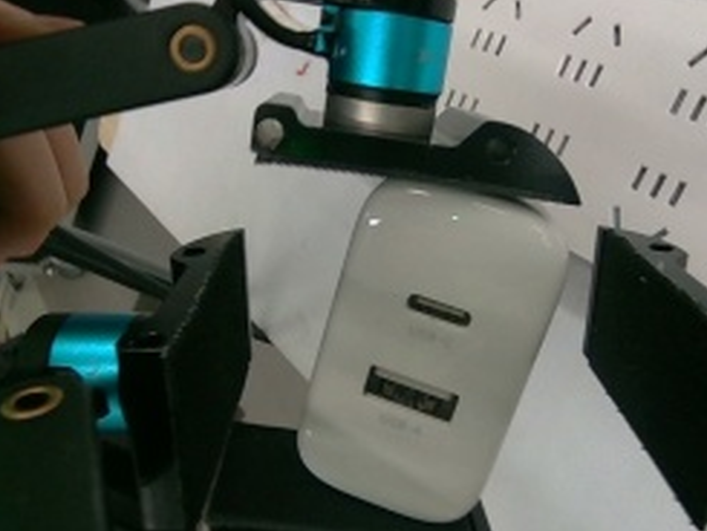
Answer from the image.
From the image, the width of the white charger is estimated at 2.3 cm.
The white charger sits 6.7 cm from the camera.
